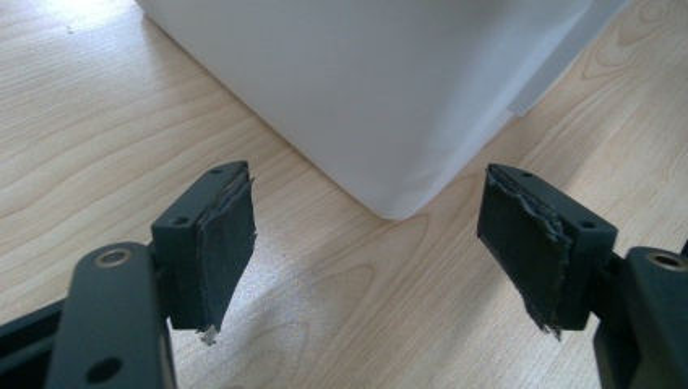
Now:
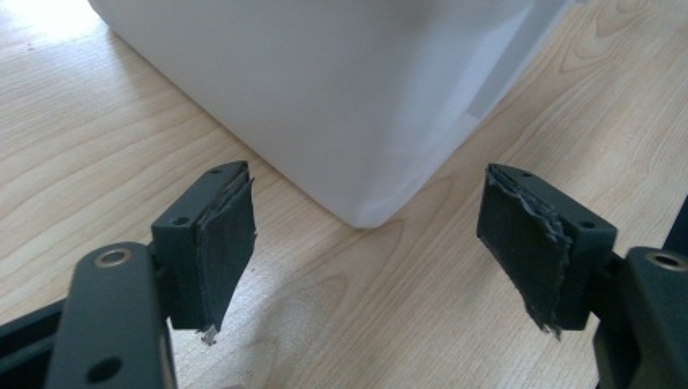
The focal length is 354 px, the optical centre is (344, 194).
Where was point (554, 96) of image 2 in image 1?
[576, 101]
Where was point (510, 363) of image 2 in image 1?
[531, 357]
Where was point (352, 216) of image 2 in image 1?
[383, 207]
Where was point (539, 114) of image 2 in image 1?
[561, 118]
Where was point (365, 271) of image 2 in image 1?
[392, 261]
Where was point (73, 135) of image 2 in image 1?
[111, 117]
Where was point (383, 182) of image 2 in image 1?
[420, 174]
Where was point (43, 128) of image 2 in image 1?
[82, 109]
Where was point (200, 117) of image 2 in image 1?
[233, 105]
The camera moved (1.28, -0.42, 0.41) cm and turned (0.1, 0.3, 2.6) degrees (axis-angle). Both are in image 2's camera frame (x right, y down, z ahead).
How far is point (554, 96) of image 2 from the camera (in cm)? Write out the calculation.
Match in image 1: (576, 101)
Lens distortion: small
With the camera's turn undone = (576, 101) rotated by (-0.1, -0.3, -2.6) degrees = (569, 92)
Shift in x = 569 - 554 = 15 px
Pixels from centre = 569 - 344 = 225 px
Depth = (focal length · move right - pixels from centre · move ahead) / shift = (354 · 1.28 - 225 · 0.41) / 15 = (453.12 - 92.25) / 15 = 360.87 / 15 = 24.1 cm
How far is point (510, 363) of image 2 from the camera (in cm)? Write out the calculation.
Match in image 1: (531, 357)
Lens distortion: small
With the camera's turn undone = (531, 357) rotated by (-0.1, -0.3, -2.6) degrees = (536, 349)
Shift in x = 536 - 510 = 26 px
Pixels from centre = 536 - 344 = 192 px
Depth = (focal length · move right - pixels from centre · move ahead) / shift = (354 · 1.28 - 192 · 0.41) / 26 = (453.12 - 78.72) / 26 = 374.4 / 26 = 14.4 cm
